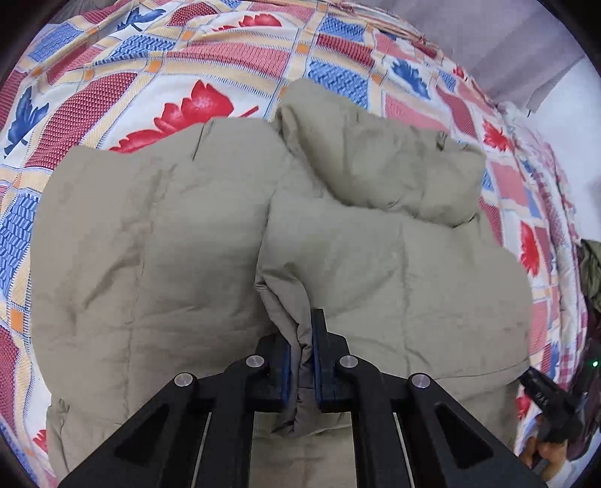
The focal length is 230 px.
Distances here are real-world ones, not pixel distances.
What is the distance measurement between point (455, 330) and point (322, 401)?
151mm

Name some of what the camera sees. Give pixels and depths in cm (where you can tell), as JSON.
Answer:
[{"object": "collar", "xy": [382, 173], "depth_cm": 17.2}, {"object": "bed", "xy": [210, 48]}, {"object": "jacket", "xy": [195, 240], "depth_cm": 11.4}]

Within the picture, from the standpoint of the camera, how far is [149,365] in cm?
9.0

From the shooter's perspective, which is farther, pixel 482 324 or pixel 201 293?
pixel 482 324

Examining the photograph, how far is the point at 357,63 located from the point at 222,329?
14.66 inches

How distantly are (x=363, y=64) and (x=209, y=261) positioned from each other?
0.348 metres

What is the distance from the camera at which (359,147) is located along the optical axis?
0.532 ft

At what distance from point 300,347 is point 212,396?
0.148 feet

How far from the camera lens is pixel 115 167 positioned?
0.329 feet

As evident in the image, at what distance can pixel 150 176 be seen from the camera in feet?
0.360

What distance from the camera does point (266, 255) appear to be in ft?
0.405

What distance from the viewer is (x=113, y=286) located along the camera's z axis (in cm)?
9.1

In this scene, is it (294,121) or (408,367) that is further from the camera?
(294,121)

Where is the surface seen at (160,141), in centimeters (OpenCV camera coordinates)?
(-11.0, -8.9, 13.9)

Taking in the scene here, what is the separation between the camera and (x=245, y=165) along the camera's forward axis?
0.148 meters

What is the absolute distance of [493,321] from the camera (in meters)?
0.169

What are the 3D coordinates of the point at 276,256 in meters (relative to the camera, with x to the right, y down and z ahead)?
(-0.014, 0.000, 0.125)

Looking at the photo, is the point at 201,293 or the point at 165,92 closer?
the point at 201,293
